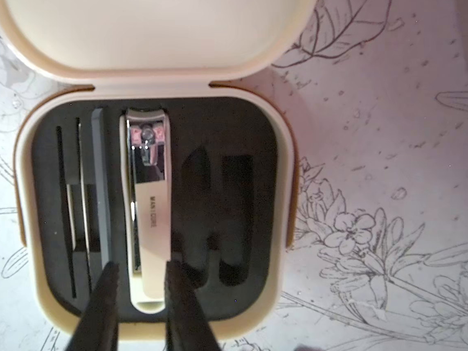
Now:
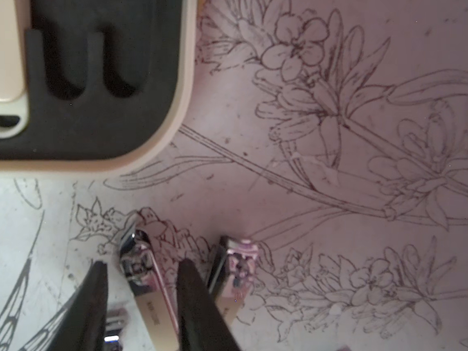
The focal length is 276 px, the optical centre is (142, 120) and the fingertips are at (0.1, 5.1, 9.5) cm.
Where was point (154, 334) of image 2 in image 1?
out of view
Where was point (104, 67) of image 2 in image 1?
[219, 269]
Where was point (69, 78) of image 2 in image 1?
[190, 264]
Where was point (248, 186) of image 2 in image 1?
[314, 321]
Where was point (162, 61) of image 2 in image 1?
[257, 262]
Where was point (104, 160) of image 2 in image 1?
[217, 321]
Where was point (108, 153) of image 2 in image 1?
[220, 317]
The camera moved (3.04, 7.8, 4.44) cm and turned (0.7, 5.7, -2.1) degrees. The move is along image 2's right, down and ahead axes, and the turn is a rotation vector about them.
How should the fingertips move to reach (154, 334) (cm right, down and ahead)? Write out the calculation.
Match in image 1: out of view, so can't triangulate
Depth by eye ≈ 10.9 cm
Right of the camera ≈ 0.4 cm
Down from the camera ≈ 7.9 cm
From the fingertips = (right, down, depth) - fingertips = (0.4, 7.9, 10.9) - (0.1, 5.1, 9.5) = (0.3, 2.8, 1.4) cm
Is that point where the fingertips would close? no
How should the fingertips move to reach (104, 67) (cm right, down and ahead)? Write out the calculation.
Match in image 1: (219, 269)
Lens distortion: small, but non-square pixels can throw off triangulation
Depth by eye ≈ 7.9 cm
Right of the camera = (x - centre x) · depth / focal length = (104 - 142) · 7.9 / 276 = -1.1 cm
Down from the camera = (y - centre y) · depth / focal length = (67 - 120) · 7.9 / 276 = -1.5 cm
From the fingertips = (right, down, depth) - fingertips = (-1.1, -1.5, 7.9) - (0.1, 5.1, 9.5) = (-1.2, -6.6, -1.6) cm
Is that point where the fingertips would close? no
